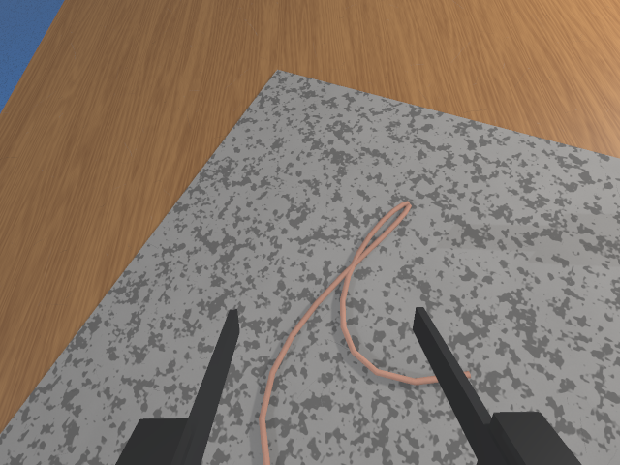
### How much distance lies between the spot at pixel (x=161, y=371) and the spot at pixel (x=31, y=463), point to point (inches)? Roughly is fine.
Somewhere around 4 inches.

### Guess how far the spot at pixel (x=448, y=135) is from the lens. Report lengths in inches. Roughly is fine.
Its depth is about 11 inches.

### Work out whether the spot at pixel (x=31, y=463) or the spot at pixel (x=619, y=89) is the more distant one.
The spot at pixel (x=619, y=89), it's more distant.

